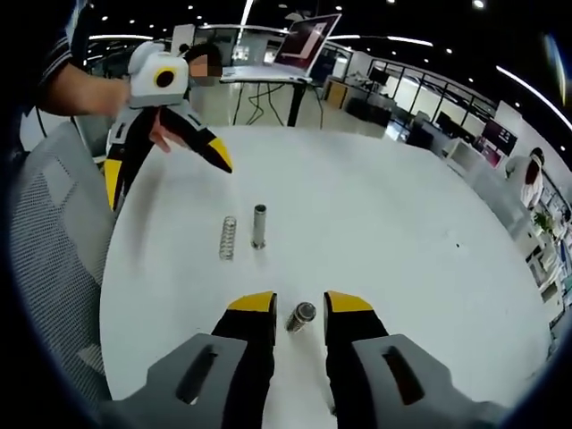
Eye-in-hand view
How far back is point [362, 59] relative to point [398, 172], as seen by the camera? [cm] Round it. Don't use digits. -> Three hundred twenty-nine centimetres
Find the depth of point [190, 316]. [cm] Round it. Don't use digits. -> Fourteen centimetres
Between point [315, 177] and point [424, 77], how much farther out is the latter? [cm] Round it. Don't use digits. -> Two hundred seventy-five centimetres
